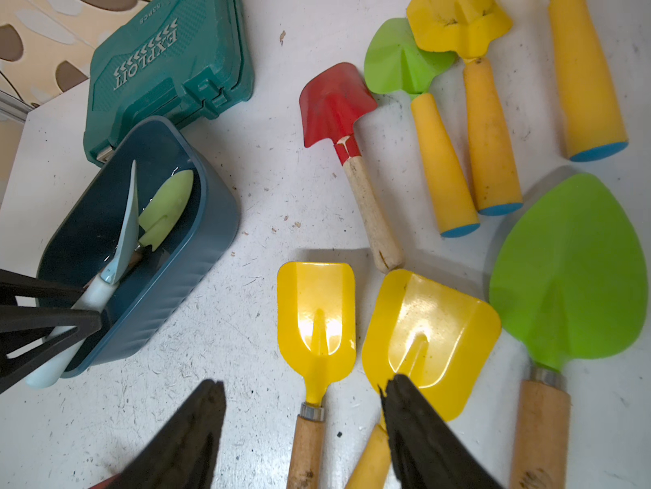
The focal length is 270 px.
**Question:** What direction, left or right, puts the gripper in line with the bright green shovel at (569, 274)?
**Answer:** right

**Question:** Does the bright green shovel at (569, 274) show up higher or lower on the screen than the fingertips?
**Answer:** higher

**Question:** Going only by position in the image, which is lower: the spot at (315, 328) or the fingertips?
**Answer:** the fingertips

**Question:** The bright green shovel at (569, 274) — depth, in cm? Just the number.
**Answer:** 16.5

